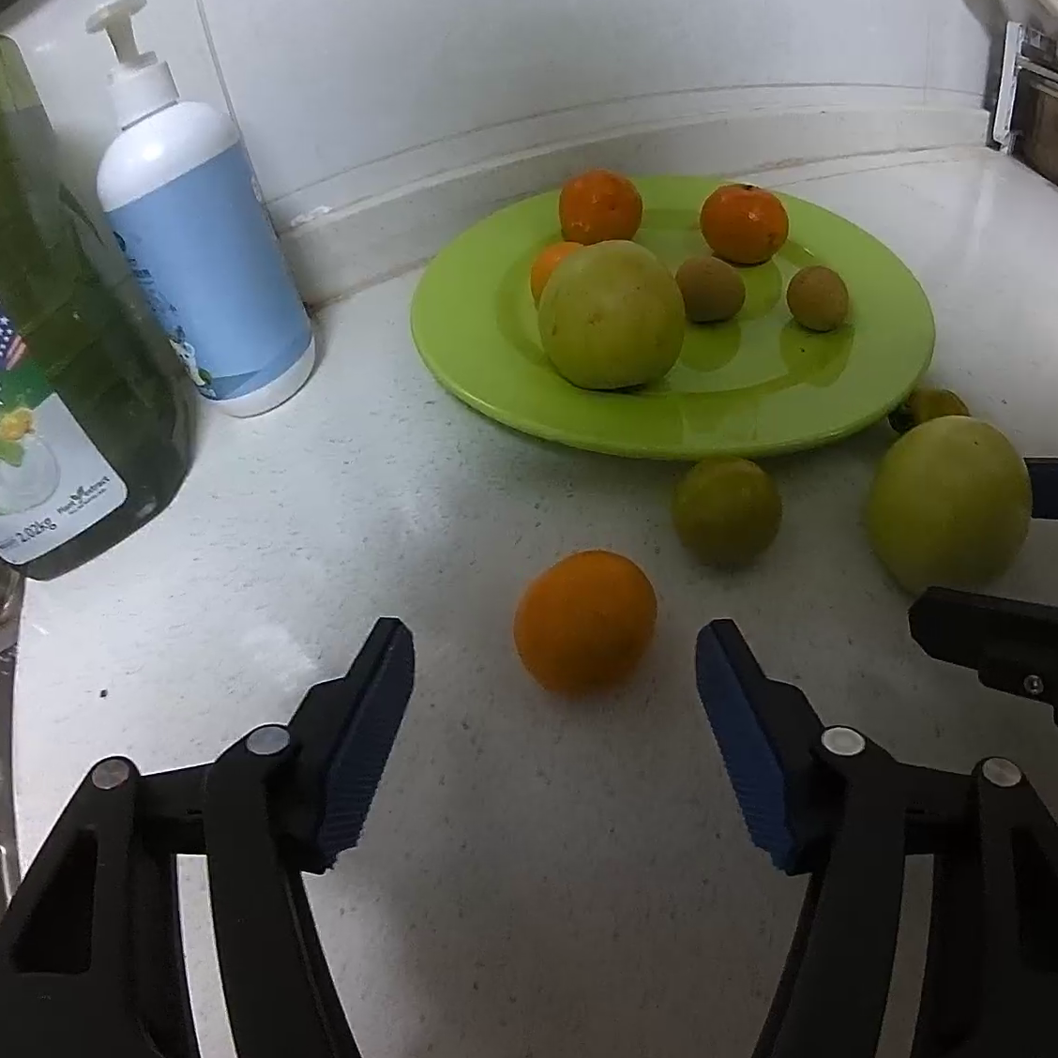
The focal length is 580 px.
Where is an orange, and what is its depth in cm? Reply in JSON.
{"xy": [586, 636], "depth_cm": 11.9}
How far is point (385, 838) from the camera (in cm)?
11.4
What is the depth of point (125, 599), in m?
0.17
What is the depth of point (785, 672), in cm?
13.1
